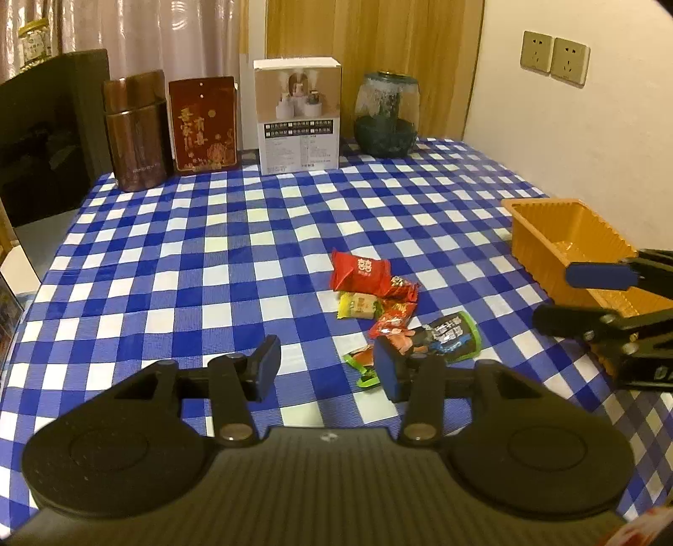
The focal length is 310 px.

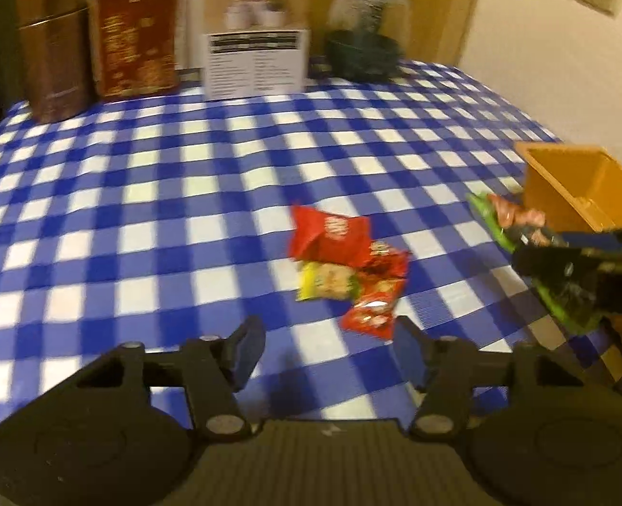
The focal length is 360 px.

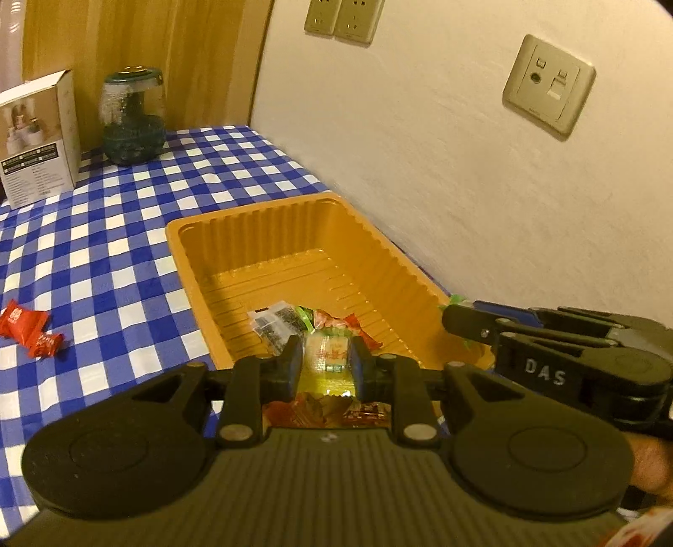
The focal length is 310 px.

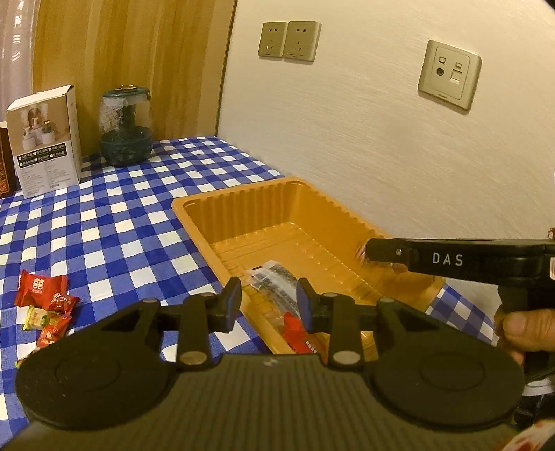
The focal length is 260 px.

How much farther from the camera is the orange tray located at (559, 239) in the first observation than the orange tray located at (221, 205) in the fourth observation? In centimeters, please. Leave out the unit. 5.7
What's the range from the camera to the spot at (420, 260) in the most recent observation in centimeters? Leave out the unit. 14.6
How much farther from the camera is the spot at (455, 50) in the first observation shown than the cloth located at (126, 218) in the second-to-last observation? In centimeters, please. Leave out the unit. 20.4
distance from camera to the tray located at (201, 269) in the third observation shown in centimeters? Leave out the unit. 31.4
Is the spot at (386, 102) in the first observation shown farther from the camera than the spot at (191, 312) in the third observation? Yes.
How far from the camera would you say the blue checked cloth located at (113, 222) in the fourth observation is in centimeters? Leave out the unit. 33.5
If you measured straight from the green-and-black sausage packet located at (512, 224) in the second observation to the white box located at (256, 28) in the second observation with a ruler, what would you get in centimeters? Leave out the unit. 36.1
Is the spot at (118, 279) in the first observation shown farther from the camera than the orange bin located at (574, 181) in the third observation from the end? No.
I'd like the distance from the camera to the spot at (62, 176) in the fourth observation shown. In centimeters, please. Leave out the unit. 36.3
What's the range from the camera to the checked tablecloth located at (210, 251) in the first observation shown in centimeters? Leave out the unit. 34.0
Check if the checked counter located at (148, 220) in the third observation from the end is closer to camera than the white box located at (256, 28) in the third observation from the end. Yes.
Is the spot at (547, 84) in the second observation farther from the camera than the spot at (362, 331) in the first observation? Yes.
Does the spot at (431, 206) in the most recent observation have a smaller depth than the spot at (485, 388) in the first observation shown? No.
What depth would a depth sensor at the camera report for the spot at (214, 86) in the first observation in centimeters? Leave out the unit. 40.6
